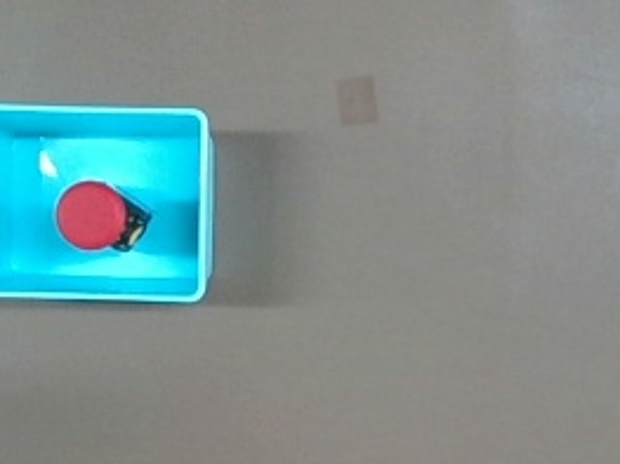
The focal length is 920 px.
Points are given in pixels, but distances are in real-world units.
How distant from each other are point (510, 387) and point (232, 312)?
0.185 m

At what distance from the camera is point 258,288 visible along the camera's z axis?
1.925ft

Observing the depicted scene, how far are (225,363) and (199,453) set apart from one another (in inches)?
2.40

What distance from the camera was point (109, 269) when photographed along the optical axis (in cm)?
58.9

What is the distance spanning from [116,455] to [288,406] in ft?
0.382

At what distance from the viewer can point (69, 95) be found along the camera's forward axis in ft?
1.937

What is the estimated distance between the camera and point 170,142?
58.5cm

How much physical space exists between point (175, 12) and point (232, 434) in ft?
0.888

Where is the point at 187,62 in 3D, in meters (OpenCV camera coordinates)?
(-0.077, -0.106, 0.588)

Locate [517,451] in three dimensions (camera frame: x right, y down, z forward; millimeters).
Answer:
(135, 142, 580)

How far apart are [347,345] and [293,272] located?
0.058m

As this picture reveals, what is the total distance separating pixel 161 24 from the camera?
588mm

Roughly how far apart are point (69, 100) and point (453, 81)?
0.798 ft

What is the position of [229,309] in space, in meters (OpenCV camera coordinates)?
(-0.051, 0.050, 0.587)

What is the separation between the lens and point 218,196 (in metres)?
0.588

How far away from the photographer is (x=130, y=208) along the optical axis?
1.780ft

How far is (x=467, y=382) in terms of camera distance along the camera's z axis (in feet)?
1.907

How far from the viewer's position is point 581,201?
57.9 centimetres
